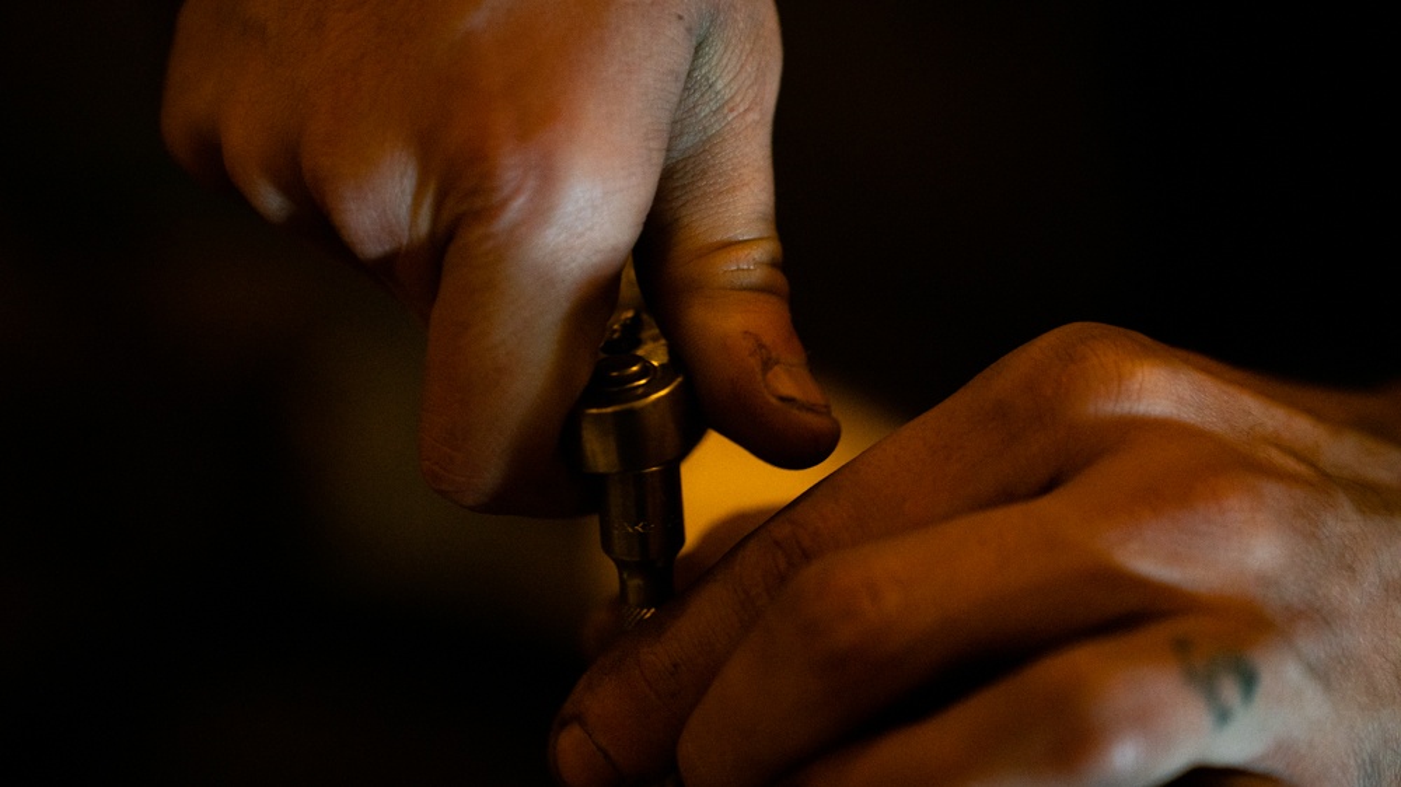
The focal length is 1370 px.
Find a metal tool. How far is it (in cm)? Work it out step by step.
Location: (636, 457)
Opposite edges: (631, 308), (642, 619)
Apparent span = √((642 − 631)² + (619 − 308)²) = 311 px
True span ≈ 6.2 cm
Depth = focal length × true span ÷ apparent span = 1370 × 6.2 ÷ 311 = 27.3 cm
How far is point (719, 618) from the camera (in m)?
0.257
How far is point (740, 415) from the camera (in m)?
0.274
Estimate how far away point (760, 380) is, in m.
0.273
